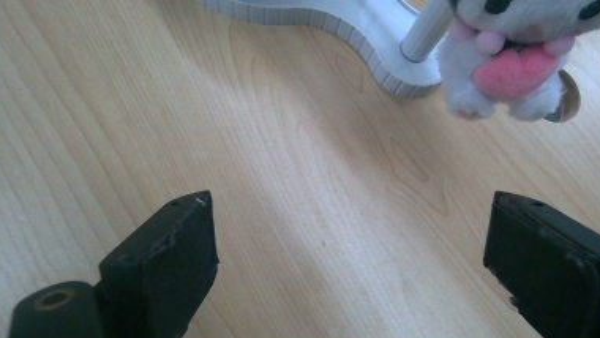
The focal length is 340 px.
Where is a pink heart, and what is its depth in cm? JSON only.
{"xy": [517, 71], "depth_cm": 13.8}
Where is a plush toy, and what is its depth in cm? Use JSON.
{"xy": [507, 43], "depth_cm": 13.7}
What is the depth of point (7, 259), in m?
0.18
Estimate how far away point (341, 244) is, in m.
0.21
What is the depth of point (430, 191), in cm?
22.4
